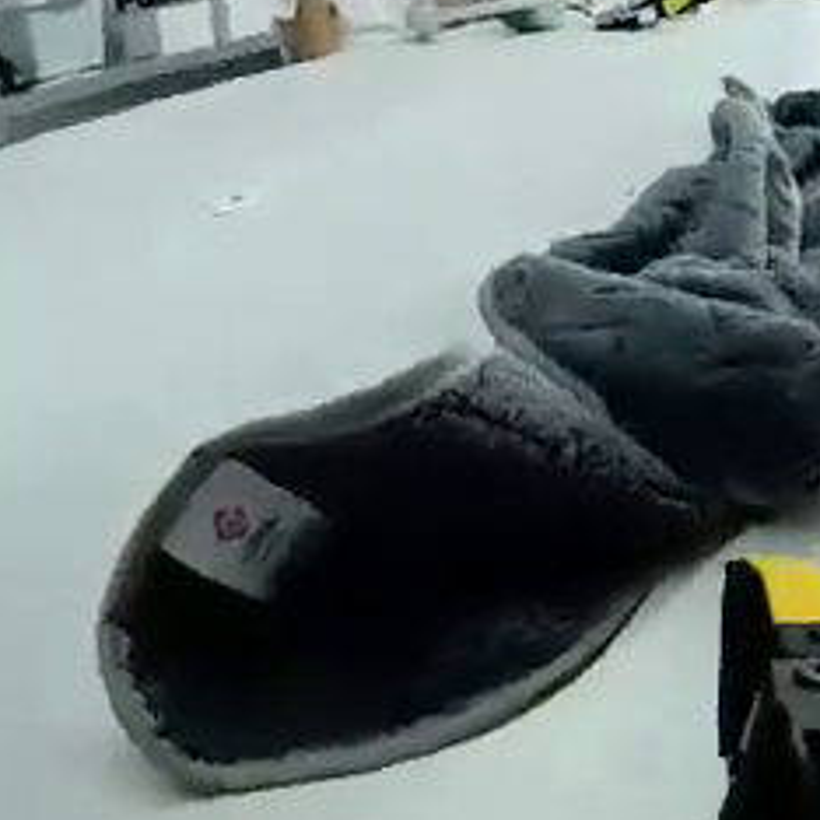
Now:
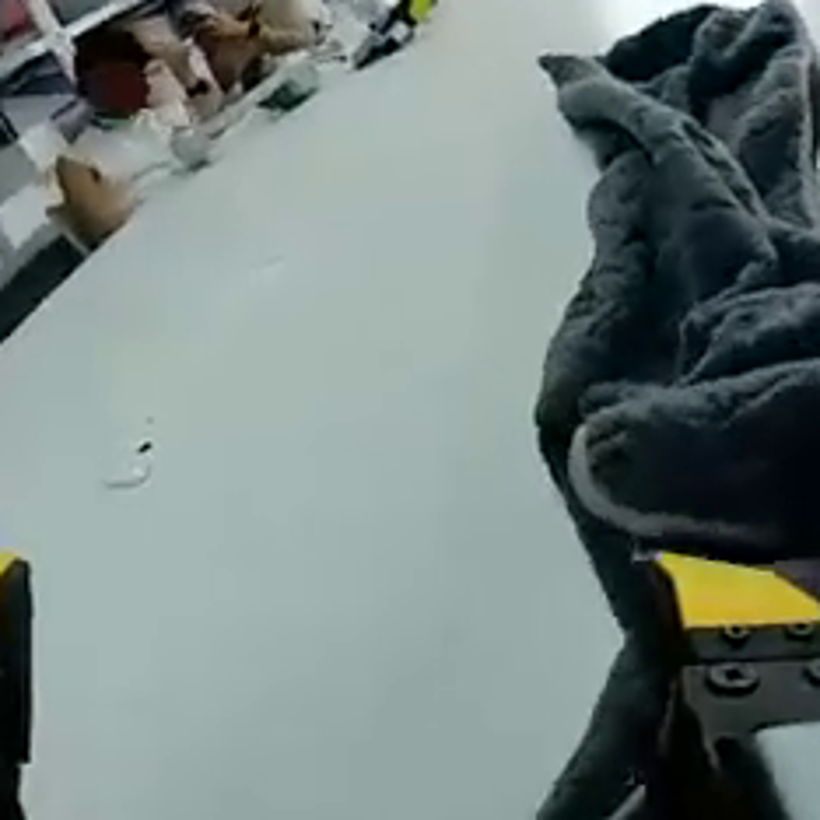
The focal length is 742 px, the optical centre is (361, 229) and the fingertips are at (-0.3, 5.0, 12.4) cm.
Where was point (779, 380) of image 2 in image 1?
[659, 292]
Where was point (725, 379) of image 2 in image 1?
[629, 278]
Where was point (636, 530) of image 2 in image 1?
[500, 336]
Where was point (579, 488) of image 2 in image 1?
[484, 293]
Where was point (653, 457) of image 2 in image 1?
[536, 285]
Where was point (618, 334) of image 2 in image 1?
[605, 252]
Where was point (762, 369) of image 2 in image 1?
[658, 285]
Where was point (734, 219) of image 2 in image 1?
[748, 225]
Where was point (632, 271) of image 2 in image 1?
[653, 222]
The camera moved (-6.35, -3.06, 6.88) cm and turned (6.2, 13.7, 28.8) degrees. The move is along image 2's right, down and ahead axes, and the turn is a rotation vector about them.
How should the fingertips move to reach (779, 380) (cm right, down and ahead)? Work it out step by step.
In image 1: (659, 292)
Lens distortion: too large to triangulate
Estimated depth ≈ 16.7 cm
Right of the camera ≈ 10.8 cm
Down from the camera ≈ 3.9 cm
From the fingertips = (right, down, depth) - fingertips = (10.8, 3.9, 16.7) - (-0.3, 5.0, 12.4) = (11.1, -1.1, 4.3) cm
Between the fingers? no
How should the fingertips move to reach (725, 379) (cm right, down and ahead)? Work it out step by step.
In image 1: (629, 278)
Lens distortion: too large to triangulate
Estimated depth ≈ 18.2 cm
Right of the camera ≈ 10.0 cm
Down from the camera ≈ 4.1 cm
From the fingertips = (right, down, depth) - fingertips = (10.0, 4.1, 18.2) - (-0.3, 5.0, 12.4) = (10.3, -0.9, 5.8) cm
Between the fingers? no
